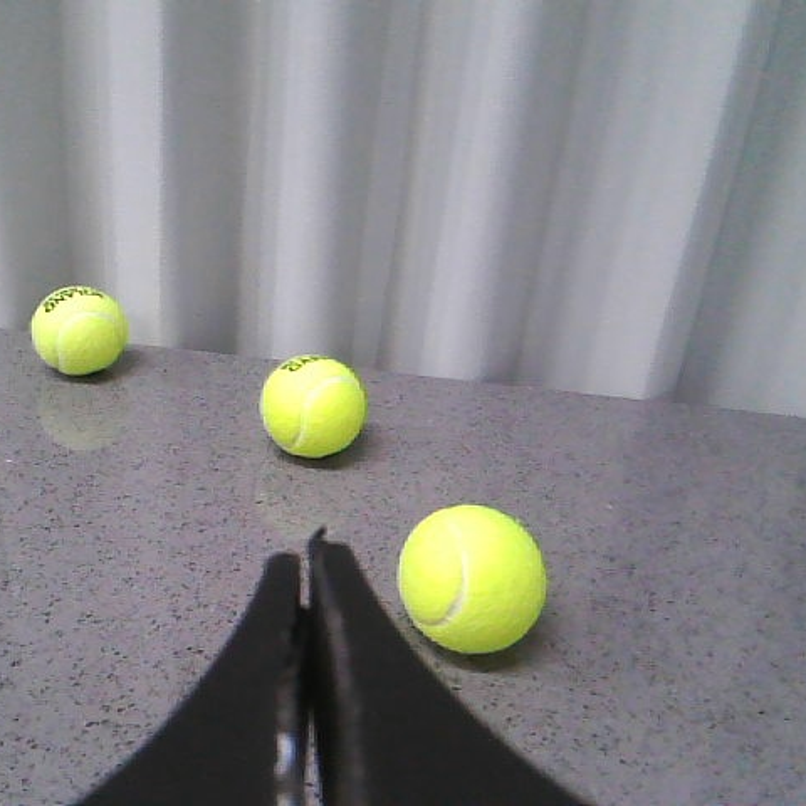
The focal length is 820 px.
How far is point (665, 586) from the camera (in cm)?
43.6
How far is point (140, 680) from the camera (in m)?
0.354
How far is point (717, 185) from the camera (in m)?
0.594
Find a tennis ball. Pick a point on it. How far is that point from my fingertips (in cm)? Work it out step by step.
Where the fingertips would meet: pixel (316, 610), depth ≈ 11.7 cm
Tennis ball: pixel (471, 563), depth ≈ 35.6 cm
Ahead = object depth - fingertip depth = 35.6 - 11.7 = 23.9 cm
Right of the fingertips ≈ 7.3 cm
Down from the fingertips ≈ 4.5 cm
Total distance = sqrt(ahead^2 + right^2 + down^2) = sqrt(23.9^2 + 7.3^2 + 4.5^2) = 25.4 cm
